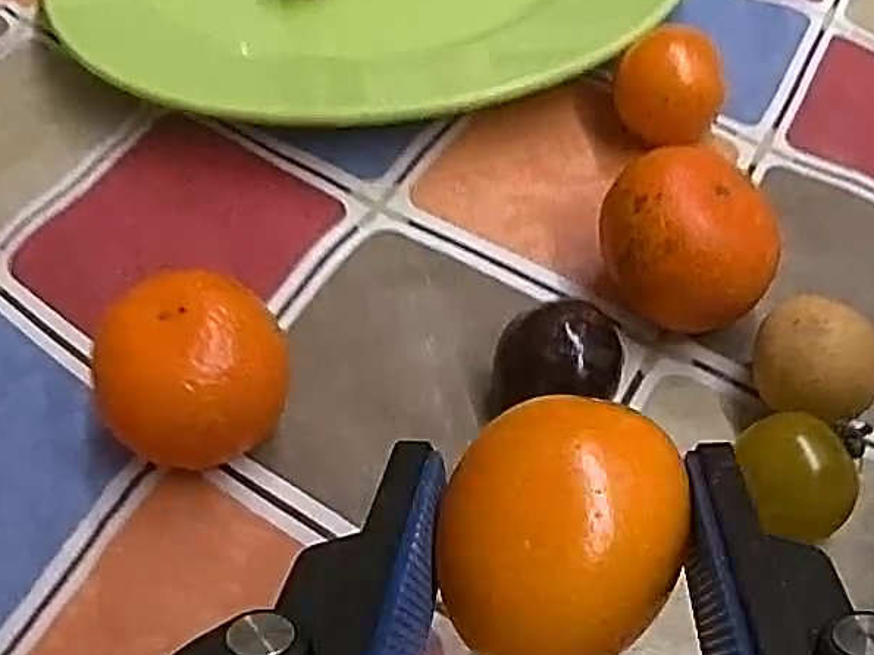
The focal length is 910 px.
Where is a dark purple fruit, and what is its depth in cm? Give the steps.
Position in the image: (561, 354)
Edges: (492, 363), (623, 343)
Apparent span = √((623 - 492)² + (363 - 343)²) = 133 px
Actual span ≈ 2.6 cm
Depth = focal length · actual span / apparent span = 910 · 2.6 / 133 = 17.8 cm
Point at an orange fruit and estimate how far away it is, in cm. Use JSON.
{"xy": [566, 535], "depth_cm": 9.8}
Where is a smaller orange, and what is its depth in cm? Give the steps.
Position in the image: (669, 82)
Edges: (613, 96), (723, 76)
Apparent span = √((723 - 613)² + (96 - 76)²) = 112 px
Actual span ≈ 3.0 cm
Depth = focal length · actual span / apparent span = 910 · 3.0 / 112 = 24.4 cm
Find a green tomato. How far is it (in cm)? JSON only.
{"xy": [801, 476], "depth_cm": 15.6}
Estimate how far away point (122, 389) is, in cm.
15.0
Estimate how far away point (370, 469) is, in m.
0.174
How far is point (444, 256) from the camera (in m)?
0.212
